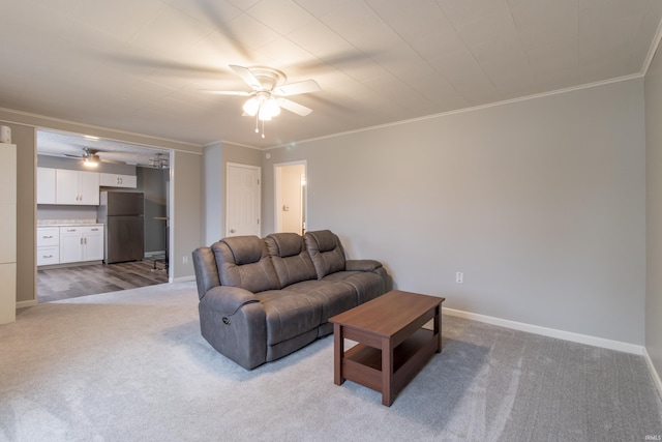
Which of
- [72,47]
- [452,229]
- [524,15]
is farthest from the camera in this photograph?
[452,229]

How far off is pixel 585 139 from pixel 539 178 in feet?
1.64

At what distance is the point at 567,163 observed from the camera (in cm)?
298

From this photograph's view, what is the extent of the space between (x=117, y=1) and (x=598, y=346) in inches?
180

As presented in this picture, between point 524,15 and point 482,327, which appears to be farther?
point 482,327

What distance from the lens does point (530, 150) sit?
317 cm

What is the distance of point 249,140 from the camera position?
5211 millimetres

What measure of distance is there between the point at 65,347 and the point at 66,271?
184 inches

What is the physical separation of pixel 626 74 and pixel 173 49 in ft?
12.4

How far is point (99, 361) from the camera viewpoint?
2.54m

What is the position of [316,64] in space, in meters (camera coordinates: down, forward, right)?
(-1.28, 2.50, -0.12)

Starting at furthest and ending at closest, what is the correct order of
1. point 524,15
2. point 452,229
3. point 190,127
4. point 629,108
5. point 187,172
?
point 187,172 > point 190,127 > point 452,229 > point 629,108 > point 524,15

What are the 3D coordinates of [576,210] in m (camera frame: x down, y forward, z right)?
(-0.10, 2.94, 2.37)

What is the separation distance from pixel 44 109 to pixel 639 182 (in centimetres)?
631

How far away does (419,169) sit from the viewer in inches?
156

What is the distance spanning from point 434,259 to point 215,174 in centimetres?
390

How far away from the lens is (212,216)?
5445 mm

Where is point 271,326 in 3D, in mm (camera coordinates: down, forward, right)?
(857, 2473, -483)

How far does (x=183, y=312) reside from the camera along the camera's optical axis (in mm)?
3785

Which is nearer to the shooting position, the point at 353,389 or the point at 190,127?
the point at 353,389

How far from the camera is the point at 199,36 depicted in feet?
6.88

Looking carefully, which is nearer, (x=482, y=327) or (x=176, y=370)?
(x=176, y=370)

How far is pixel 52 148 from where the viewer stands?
5914mm
